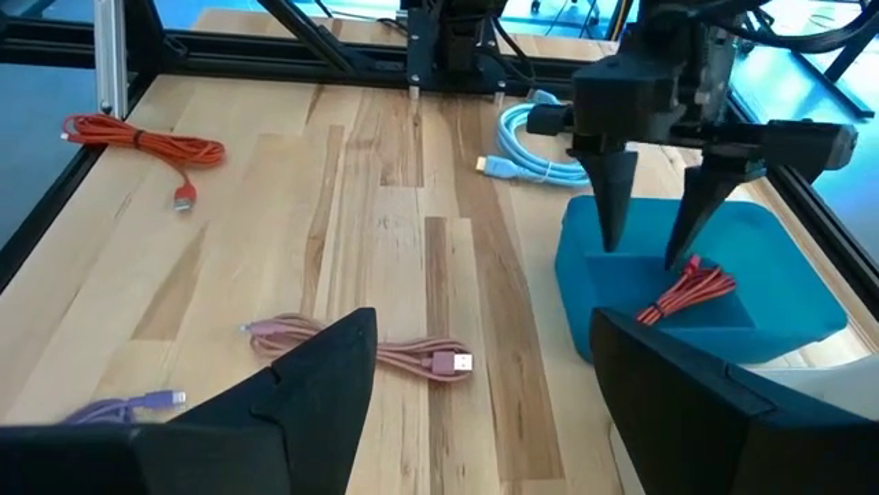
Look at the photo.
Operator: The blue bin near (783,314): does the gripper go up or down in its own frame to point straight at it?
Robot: down
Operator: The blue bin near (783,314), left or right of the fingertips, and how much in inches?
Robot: right 10.3
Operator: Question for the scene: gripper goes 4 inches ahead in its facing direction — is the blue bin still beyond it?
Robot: Yes.
